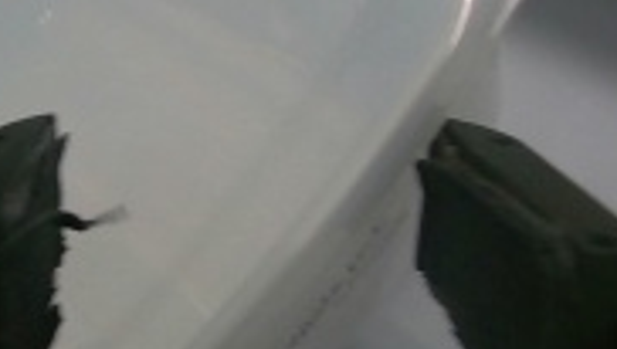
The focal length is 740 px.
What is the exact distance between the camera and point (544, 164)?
0.309ft

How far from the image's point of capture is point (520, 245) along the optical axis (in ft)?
0.263

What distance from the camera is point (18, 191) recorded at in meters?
0.077

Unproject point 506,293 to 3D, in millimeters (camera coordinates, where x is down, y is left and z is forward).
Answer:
(12, -20, 83)

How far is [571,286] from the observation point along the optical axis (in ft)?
0.246

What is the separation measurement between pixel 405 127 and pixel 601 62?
10.1 centimetres

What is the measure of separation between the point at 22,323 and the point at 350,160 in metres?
0.052

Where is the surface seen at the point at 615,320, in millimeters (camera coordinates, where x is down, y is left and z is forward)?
(14, -28, 77)

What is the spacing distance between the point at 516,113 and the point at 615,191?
2.6cm

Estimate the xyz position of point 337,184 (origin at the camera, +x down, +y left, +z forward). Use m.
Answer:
(0.001, -0.004, 0.108)

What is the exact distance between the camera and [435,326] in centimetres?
16.0

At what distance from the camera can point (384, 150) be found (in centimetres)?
9.6

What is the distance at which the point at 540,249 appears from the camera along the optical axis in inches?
3.03

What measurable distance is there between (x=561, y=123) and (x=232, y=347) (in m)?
0.102

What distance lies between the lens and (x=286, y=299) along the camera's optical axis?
0.349 ft

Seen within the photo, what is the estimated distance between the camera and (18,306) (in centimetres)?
7.4
